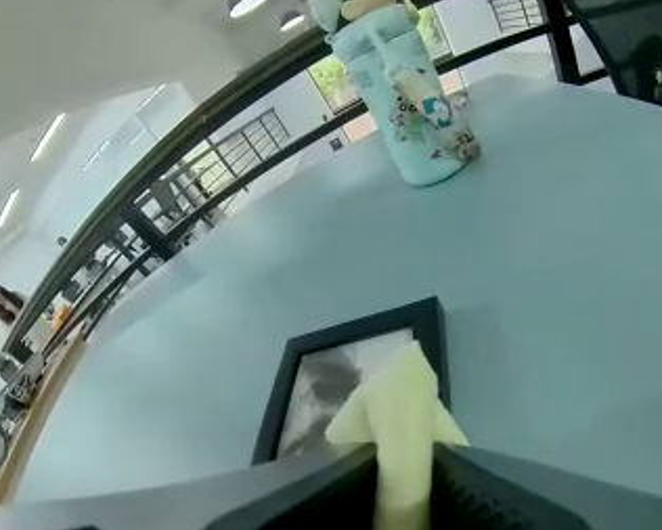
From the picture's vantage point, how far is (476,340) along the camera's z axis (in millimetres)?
151

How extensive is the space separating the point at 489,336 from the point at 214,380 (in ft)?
0.77

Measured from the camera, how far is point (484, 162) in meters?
0.29

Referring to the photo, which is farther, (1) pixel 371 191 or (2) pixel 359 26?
(1) pixel 371 191

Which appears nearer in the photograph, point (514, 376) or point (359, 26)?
point (514, 376)

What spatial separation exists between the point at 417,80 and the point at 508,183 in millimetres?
120

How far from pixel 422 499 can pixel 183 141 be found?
3.289 feet

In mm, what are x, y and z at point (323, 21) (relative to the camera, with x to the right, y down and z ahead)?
(-16, -221, 251)

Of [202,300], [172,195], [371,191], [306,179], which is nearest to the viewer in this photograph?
[371,191]

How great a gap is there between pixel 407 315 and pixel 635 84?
0.73m

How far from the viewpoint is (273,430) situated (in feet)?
0.57

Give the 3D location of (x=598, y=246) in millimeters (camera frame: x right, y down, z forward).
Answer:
(156, -14, 142)

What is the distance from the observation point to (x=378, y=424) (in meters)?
0.09

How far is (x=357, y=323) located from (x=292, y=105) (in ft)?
22.66

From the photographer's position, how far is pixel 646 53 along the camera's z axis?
0.38m

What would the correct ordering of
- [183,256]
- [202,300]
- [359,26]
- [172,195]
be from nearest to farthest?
1. [359,26]
2. [202,300]
3. [183,256]
4. [172,195]

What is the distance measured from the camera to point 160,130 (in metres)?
4.84

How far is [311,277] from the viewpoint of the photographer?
12.09 inches

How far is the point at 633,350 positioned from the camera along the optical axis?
0.309 feet

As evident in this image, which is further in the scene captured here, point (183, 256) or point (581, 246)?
point (183, 256)

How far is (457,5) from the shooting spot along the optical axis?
4.68 meters

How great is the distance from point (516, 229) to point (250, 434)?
233 mm

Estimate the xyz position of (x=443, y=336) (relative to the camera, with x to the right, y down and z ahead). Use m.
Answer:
(0.061, 0.039, 0.160)
